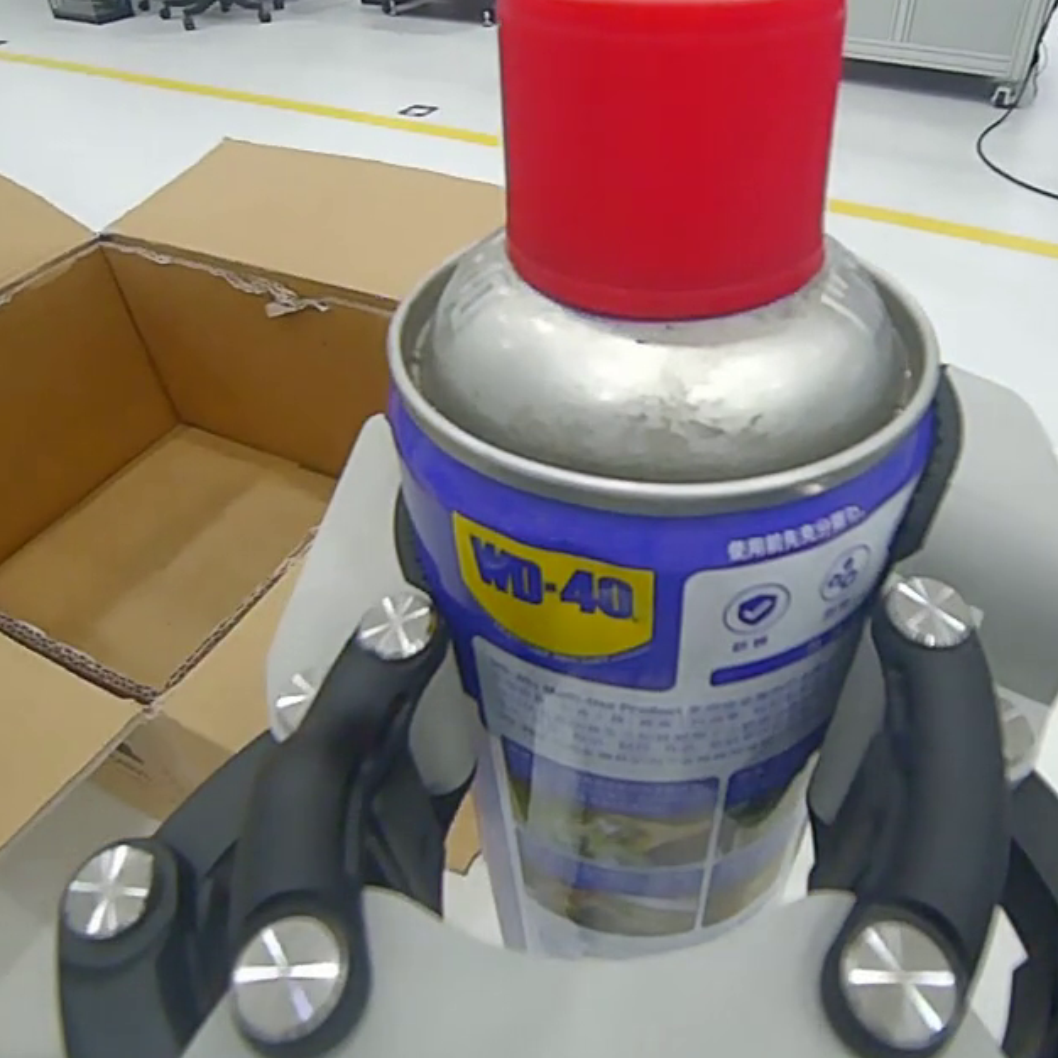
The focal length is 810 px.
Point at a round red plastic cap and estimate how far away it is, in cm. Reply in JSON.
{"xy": [668, 122], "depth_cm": 6.8}
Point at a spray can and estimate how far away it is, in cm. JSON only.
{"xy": [661, 411], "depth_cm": 7.5}
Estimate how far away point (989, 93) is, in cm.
326.5
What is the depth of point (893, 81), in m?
3.397
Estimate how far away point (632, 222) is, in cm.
7.3
